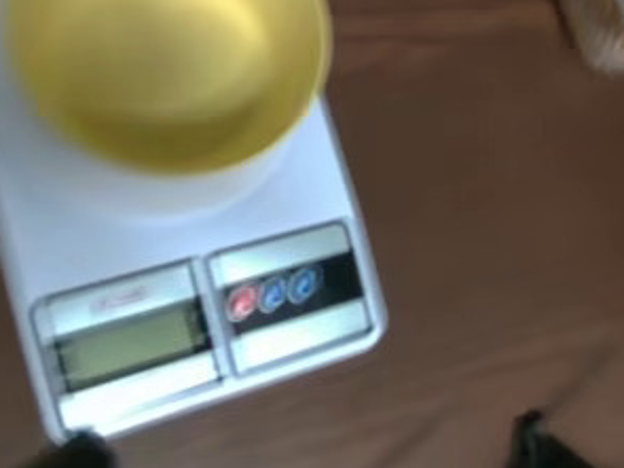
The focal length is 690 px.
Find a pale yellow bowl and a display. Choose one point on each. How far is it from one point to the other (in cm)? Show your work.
Pale yellow bowl: at (166, 5), depth ≈ 28.9 cm
Display: at (119, 350), depth ≈ 28.6 cm
Offset across the image ≈ 14.6 cm
Depth offset = 28.9 − 28.6 = 0.3 cm
Straight-line distance = √(offset across the image² + depth offset²) = √(14.6² + 0.3²) = 14.6 cm
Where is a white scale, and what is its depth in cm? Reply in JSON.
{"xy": [193, 280], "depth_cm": 29.7}
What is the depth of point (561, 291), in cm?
37.3
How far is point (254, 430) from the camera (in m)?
0.314
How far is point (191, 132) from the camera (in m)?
0.286
